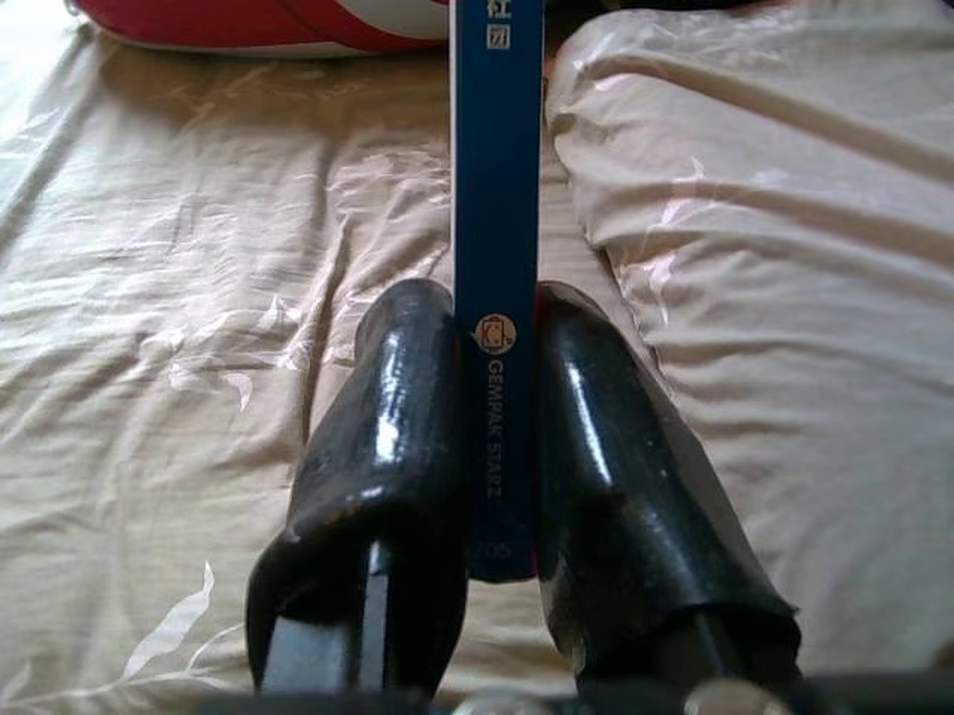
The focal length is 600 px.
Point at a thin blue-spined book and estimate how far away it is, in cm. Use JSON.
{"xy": [497, 224], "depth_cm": 7.3}
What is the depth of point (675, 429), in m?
0.07
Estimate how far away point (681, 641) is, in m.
0.07
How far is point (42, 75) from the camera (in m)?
0.68
